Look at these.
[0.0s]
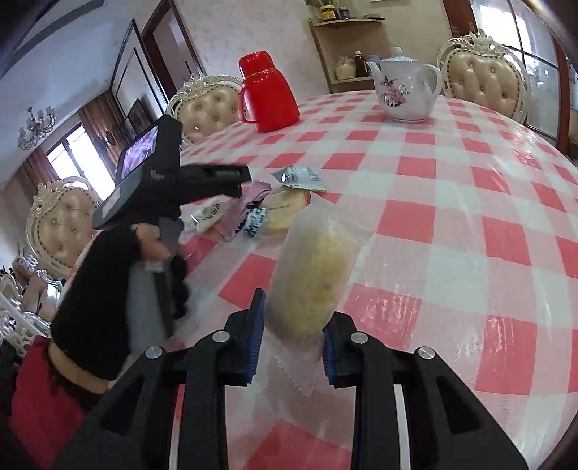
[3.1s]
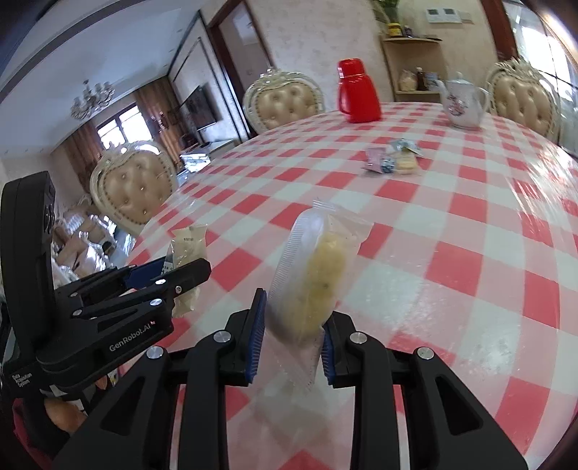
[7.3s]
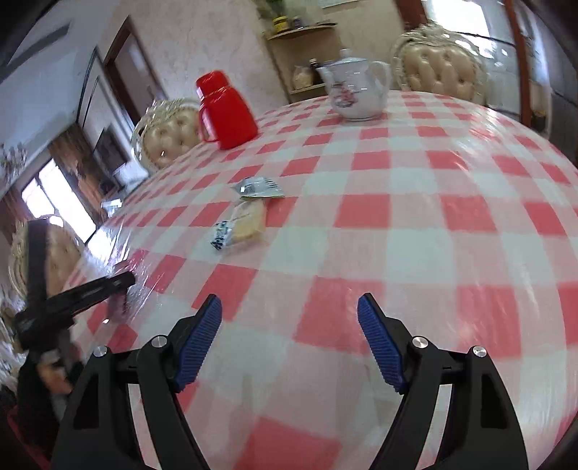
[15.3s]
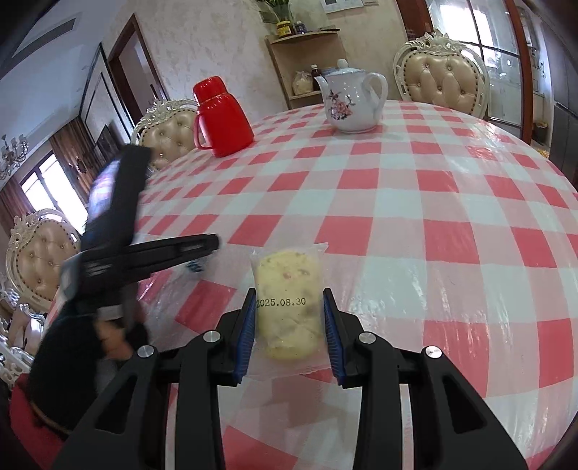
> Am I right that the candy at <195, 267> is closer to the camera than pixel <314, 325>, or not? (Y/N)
N
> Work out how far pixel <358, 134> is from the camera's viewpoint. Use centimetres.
42.2 cm
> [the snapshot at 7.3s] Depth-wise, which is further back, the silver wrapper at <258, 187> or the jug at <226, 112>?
the jug
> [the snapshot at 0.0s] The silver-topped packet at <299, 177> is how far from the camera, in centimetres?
25.4 cm
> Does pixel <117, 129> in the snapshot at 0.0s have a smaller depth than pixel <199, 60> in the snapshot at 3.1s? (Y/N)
N
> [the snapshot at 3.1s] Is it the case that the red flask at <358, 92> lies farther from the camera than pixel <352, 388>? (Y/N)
Y
